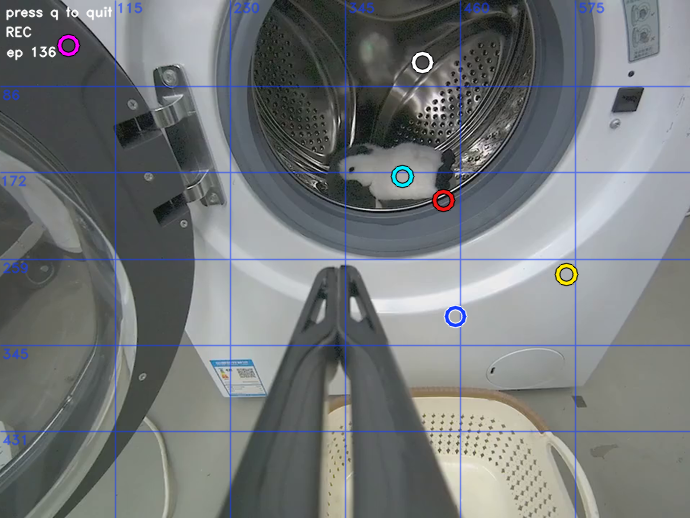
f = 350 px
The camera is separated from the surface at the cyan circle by 55 centimetres.
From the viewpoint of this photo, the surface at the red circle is 46 centimetres away.
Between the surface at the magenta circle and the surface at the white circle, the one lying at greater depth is the surface at the white circle.
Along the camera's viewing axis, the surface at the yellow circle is 42 centimetres out.
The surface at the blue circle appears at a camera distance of 46 centimetres.
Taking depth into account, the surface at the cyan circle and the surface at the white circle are 23 centimetres apart.
